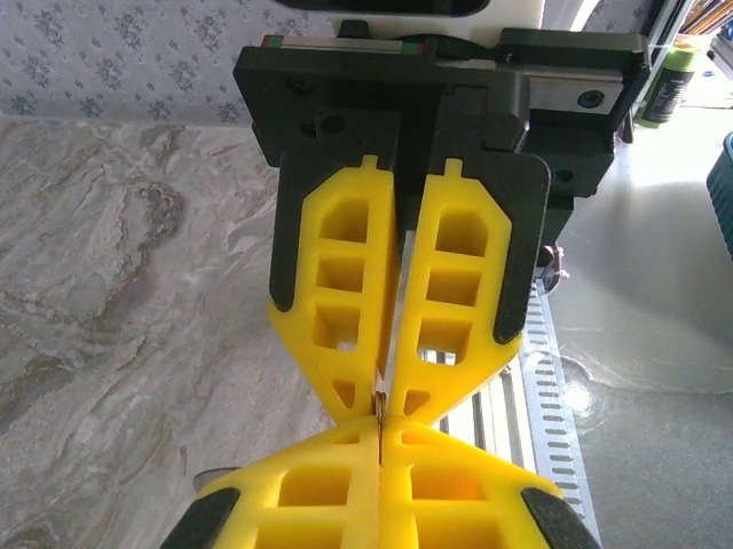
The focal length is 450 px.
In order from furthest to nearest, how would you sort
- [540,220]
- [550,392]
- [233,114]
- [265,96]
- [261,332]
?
1. [233,114]
2. [261,332]
3. [550,392]
4. [265,96]
5. [540,220]

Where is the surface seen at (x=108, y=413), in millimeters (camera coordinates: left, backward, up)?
(229, -387, -120)

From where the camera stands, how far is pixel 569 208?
13.5 centimetres

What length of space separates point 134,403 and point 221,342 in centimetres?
8.9

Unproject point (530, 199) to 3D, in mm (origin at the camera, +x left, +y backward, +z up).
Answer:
(-33, -94, 16)

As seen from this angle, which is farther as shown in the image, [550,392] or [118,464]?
[550,392]

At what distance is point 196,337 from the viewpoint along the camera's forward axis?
1.429ft

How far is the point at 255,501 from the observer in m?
0.061

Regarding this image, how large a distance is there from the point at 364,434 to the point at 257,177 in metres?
0.547

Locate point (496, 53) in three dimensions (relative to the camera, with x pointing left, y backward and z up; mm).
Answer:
(-30, -108, 54)

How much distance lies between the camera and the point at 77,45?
0.660 meters

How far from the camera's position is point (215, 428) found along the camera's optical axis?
1.249ft

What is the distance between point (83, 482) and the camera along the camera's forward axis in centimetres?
35.2

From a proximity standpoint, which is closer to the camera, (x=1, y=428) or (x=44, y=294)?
(x=1, y=428)

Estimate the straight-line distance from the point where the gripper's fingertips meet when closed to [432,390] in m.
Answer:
0.016

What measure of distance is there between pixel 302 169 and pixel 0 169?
0.692 m

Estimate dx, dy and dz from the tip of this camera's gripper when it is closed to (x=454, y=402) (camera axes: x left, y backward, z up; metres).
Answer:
(-0.016, -0.002, 0.008)

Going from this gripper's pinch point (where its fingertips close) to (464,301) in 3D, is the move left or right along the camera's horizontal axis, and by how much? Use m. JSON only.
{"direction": "right", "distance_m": 0.020}

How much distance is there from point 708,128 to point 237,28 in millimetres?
707

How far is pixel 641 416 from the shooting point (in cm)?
39.1

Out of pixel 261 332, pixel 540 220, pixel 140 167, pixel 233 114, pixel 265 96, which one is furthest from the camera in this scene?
pixel 233 114

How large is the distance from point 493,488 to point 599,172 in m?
0.095

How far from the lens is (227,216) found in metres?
0.539

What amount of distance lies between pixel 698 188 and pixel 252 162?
58.9cm

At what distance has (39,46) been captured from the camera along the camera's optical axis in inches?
26.15

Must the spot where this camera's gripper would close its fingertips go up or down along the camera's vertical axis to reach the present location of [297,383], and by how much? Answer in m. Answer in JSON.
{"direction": "down", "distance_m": 0.063}
